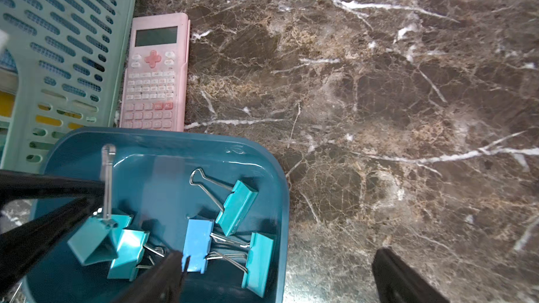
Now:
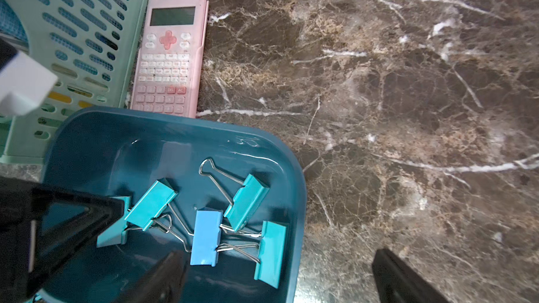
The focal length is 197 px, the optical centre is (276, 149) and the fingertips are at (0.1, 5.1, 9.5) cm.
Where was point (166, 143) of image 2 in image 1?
[157, 157]
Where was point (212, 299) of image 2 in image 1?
out of view
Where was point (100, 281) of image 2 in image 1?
[95, 297]
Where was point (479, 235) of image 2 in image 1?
[453, 219]
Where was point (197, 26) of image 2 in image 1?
[180, 44]
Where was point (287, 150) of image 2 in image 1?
[268, 155]
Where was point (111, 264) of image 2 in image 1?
[106, 280]
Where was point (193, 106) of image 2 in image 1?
[181, 120]
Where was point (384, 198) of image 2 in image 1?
[365, 192]
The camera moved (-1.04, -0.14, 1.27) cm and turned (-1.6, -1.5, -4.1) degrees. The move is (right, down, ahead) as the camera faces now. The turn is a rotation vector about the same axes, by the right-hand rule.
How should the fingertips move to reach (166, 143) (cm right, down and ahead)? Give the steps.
Same point in image 1: (157, 157)
Lens distortion: small
Without the rotation = (157, 157) rotated by (1.6, 1.5, 4.1) degrees = (164, 143)
Shift in x = 164 - 166 = -2 px, too small to triangulate
Estimated depth ≈ 23.7 cm
Right of the camera = (x - centre x) · depth / focal length = (166 - 276) · 23.7 / 197 = -13.2 cm
Down from the camera = (y - centre y) · depth / focal length = (143 - 149) · 23.7 / 197 = -0.7 cm
Offset = (right, down, depth) - fingertips = (-13.2, -0.7, 23.7) - (0.1, 5.1, 9.5) = (-13.3, -5.8, 14.2) cm
Between the fingers? no
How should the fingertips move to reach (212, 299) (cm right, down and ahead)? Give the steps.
Same point in image 1: out of view, so can't triangulate
Estimated depth ≈ 19.7 cm
Right of the camera ≈ -6.4 cm
Down from the camera ≈ 14.0 cm
Offset = (right, down, depth) - fingertips = (-6.4, 14.0, 19.7) - (0.1, 5.1, 9.5) = (-6.5, 8.9, 10.2) cm
Between the fingers? no
